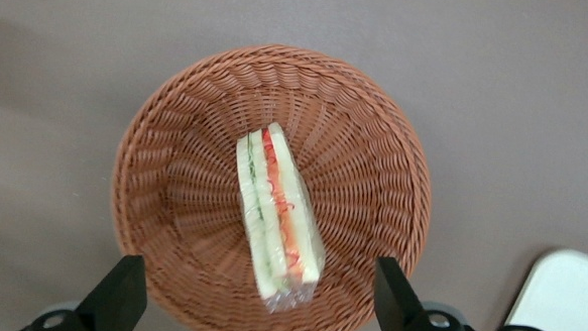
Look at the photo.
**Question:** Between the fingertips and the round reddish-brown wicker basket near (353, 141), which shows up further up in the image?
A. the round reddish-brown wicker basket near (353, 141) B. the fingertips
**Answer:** A

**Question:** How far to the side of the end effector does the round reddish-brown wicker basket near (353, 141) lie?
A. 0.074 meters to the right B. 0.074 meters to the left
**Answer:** A

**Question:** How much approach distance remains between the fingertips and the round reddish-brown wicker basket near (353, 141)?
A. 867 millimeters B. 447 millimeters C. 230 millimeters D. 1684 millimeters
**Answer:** C

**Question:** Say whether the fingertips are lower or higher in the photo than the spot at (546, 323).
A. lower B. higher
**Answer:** B

